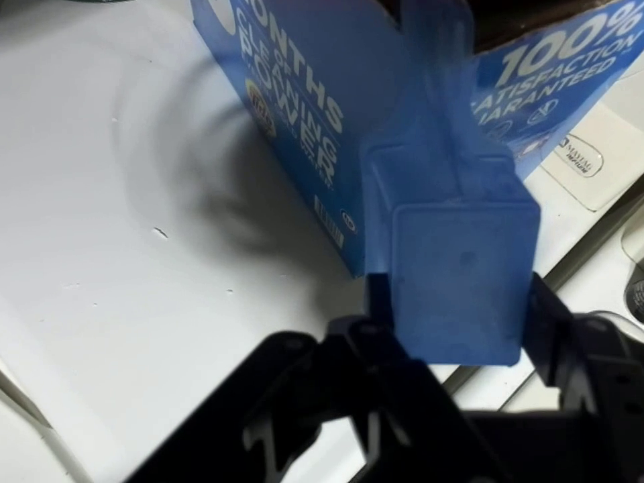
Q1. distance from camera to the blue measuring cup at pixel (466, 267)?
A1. 145 mm

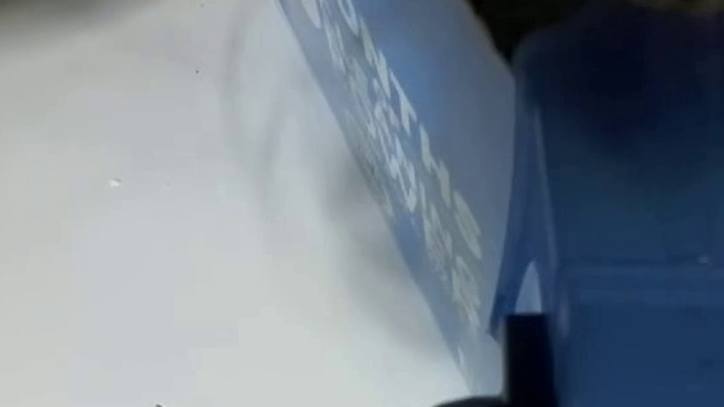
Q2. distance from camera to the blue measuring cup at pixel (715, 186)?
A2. 135 mm

